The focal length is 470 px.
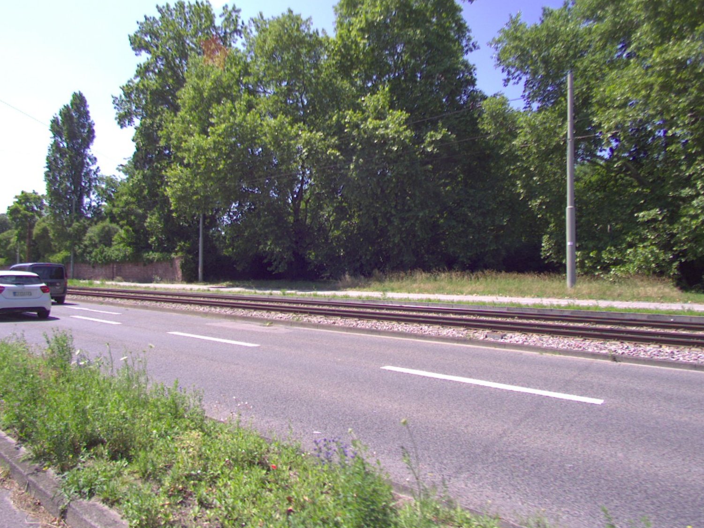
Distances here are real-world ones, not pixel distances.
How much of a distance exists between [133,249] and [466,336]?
39.8 meters

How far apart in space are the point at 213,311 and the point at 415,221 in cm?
1704

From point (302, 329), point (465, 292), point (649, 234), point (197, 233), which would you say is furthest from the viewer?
point (197, 233)

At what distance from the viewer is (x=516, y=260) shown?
1528 inches

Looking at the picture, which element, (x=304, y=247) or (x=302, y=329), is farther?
(x=304, y=247)

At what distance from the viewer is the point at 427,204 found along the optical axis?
3107 centimetres

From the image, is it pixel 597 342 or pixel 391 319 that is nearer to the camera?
pixel 597 342

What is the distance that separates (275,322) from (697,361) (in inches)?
377

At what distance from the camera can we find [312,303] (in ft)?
68.2

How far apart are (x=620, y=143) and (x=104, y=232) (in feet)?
156

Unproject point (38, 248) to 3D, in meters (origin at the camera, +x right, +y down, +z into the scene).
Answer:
(-44.98, -2.17, 63.91)

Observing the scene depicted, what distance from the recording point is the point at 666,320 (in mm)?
13554

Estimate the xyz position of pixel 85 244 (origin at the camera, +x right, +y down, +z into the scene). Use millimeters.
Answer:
(-30566, -2137, 51445)

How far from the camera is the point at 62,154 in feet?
187

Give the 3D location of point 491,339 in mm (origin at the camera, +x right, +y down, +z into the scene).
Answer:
(2861, 1519, 9971)

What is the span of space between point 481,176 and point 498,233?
10579 mm

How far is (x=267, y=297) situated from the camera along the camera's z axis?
933 inches

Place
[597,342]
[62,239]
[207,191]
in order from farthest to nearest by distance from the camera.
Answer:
[62,239]
[207,191]
[597,342]

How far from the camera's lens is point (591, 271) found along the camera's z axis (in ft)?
89.1

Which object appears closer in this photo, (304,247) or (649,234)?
(649,234)

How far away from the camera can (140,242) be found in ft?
142

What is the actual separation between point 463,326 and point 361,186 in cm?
1868

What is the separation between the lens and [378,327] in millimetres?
12361
